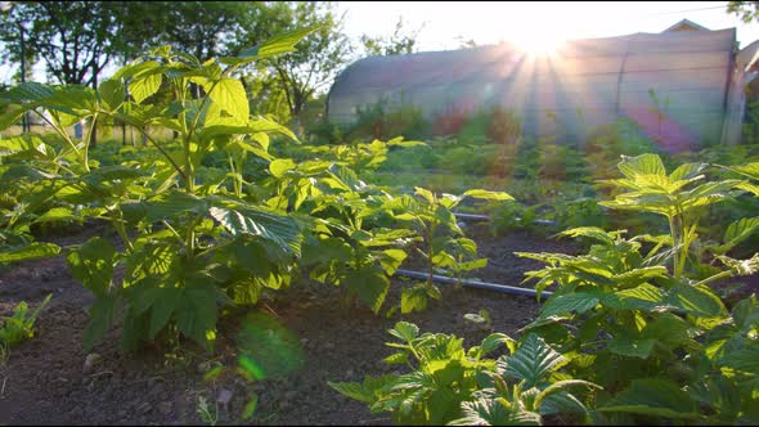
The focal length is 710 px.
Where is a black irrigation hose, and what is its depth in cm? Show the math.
Position in the image: (474, 283)
Edge pixels: (395, 272), (549, 296)
Span in the image = sqrt((549 - 395)^2 + (296 - 272)^2) = 156 px
Physical span: about 42.0 cm
Distance from the camera = focal length * physical span / span in the image = 710 * 42.0 / 156 = 191.2 cm
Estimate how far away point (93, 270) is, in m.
1.429
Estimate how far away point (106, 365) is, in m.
1.472
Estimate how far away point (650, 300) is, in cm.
121.7
